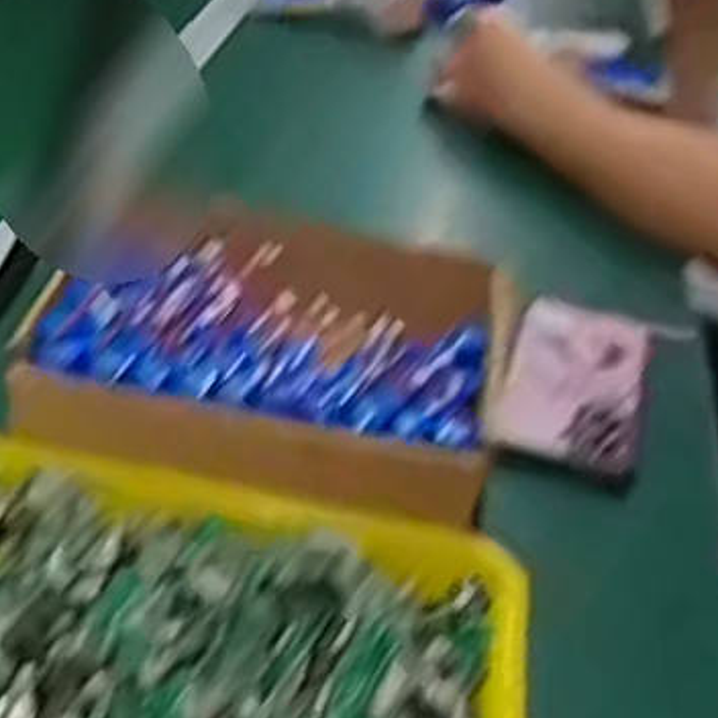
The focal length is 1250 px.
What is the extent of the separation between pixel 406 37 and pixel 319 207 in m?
0.20

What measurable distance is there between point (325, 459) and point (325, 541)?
0.232ft

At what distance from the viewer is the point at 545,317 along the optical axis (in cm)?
73.5

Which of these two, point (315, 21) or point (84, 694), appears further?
point (315, 21)

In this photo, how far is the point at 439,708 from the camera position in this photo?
453 mm

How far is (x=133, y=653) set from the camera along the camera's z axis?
0.43 metres

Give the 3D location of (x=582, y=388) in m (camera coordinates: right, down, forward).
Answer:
(0.123, 0.016, 0.702)

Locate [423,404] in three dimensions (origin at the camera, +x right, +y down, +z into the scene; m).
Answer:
(0.028, 0.020, 0.544)

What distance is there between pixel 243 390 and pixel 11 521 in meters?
0.11

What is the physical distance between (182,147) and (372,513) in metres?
0.89

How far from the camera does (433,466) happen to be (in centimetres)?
52.4

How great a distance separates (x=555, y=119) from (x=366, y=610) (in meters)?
0.54

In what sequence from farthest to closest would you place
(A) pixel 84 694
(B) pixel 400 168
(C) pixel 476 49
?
(B) pixel 400 168, (C) pixel 476 49, (A) pixel 84 694

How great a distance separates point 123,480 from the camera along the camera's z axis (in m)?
0.53

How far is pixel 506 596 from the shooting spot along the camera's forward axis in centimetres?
51.8

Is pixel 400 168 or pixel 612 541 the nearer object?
pixel 612 541

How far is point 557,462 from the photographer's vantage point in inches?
24.44

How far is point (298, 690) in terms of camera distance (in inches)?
16.98

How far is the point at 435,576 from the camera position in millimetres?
537

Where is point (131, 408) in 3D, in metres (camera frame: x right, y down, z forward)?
(-0.097, 0.021, 0.530)

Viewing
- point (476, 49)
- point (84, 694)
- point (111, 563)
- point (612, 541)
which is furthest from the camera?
point (476, 49)

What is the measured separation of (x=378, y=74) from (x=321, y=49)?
0.06 metres
